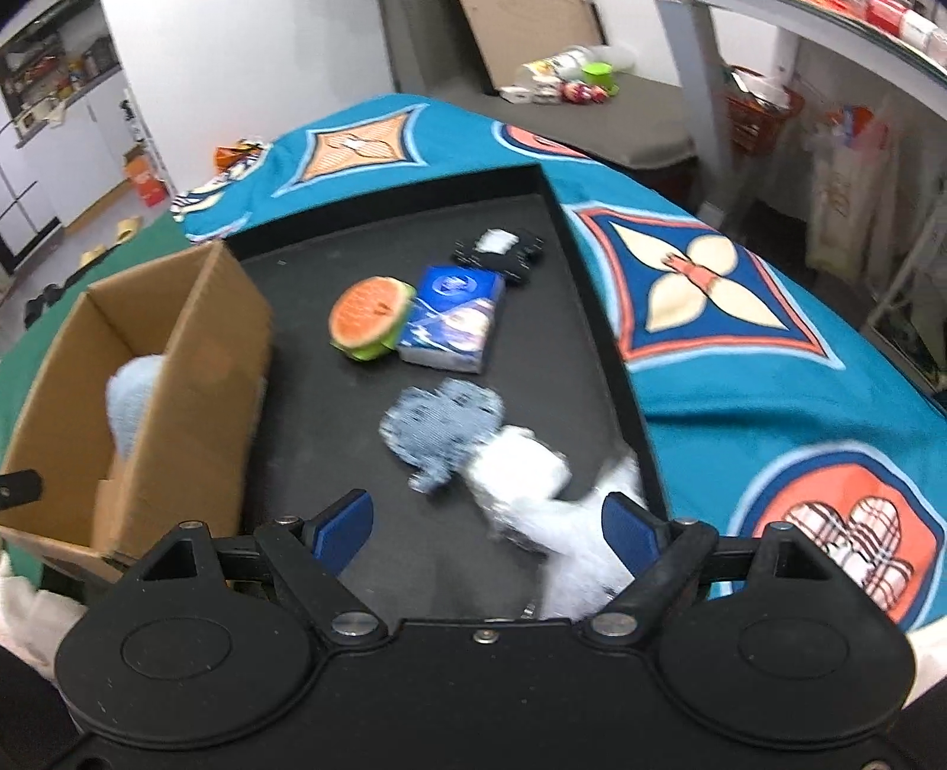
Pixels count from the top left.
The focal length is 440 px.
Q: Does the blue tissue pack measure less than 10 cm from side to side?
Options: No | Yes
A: Yes
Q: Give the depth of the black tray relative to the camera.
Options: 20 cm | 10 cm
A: 20 cm
